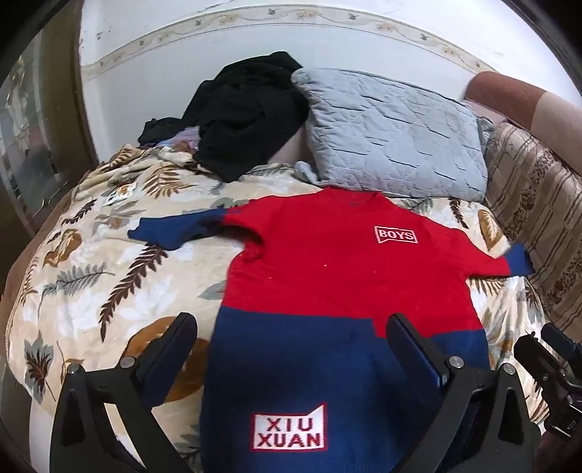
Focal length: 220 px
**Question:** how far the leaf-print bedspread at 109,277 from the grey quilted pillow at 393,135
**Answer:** 66.6 centimeters.

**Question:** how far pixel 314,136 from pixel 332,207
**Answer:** 18.7 centimeters.

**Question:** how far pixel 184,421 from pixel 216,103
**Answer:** 73.3 centimeters.

